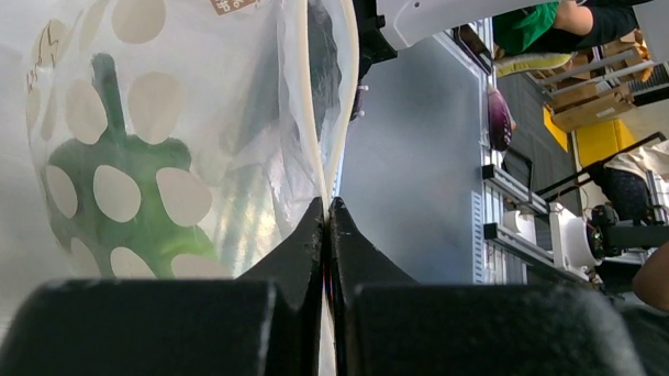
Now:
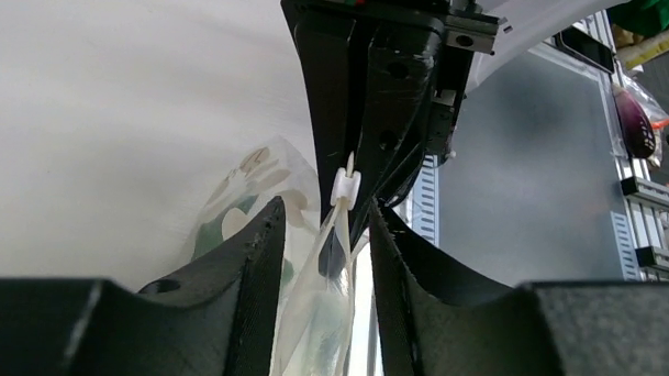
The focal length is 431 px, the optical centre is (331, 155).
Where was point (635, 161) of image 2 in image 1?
[494, 152]
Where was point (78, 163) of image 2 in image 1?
out of view
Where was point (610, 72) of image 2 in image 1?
[488, 73]
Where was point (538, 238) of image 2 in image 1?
[417, 203]
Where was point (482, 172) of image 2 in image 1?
[382, 136]
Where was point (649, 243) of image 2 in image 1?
[493, 220]
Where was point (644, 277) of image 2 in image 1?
[485, 247]
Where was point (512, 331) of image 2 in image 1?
on the gripper
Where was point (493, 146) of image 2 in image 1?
[394, 115]
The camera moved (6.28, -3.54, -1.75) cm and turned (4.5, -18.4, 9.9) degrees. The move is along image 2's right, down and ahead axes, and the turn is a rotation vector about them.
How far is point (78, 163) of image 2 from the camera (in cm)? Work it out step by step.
In image 1: out of view, so can't triangulate
Estimated depth ≈ 42.2 cm
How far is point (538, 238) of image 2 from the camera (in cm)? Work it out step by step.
In image 1: (417, 203)
Lens distortion: small
Corrected for the turn = (417, 203) rotated by (-4.5, 18.4, -9.9) degrees = (590, 215)
Disparity in x = 590 - 538 = 52 px
Pixels from centre = 590 - 331 = 259 px
Depth = (focal length · move right - pixels from centre · move ahead) / disparity = (431 · 6.28 - 259 · (-1.75)) / 52 = (2706.68 - (-453.25)) / 52 = 3159.93 / 52 = 60.8 cm
